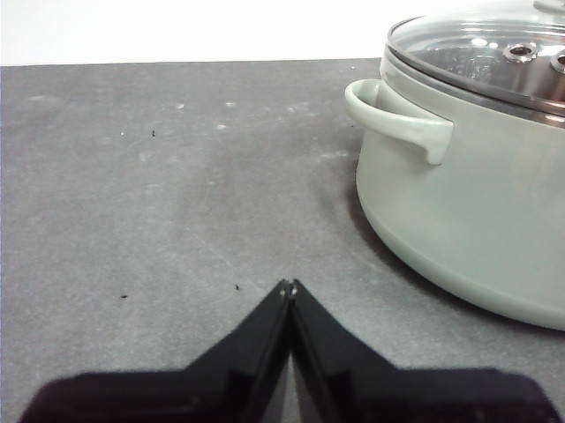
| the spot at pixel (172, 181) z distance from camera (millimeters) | 376 |
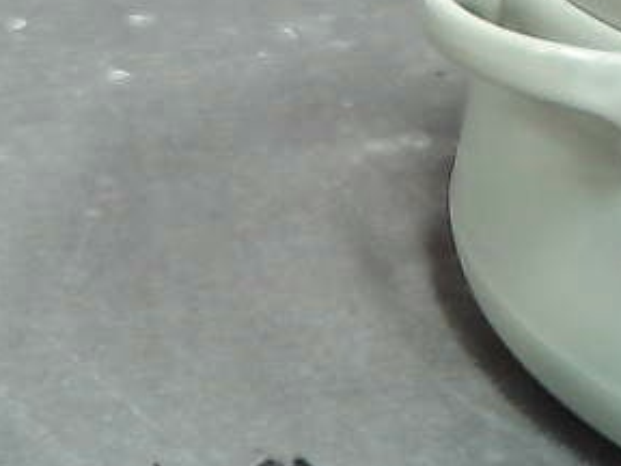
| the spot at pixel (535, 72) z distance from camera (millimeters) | 208 |
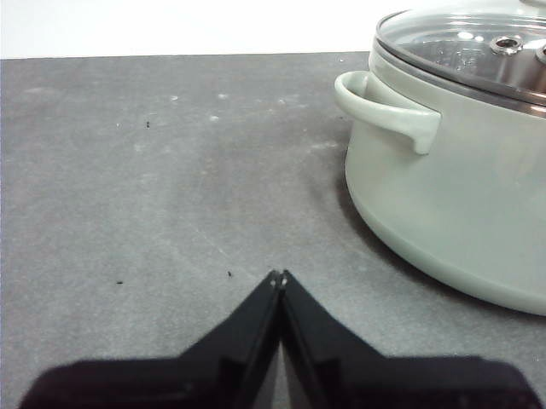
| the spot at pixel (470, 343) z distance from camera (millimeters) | 231 |
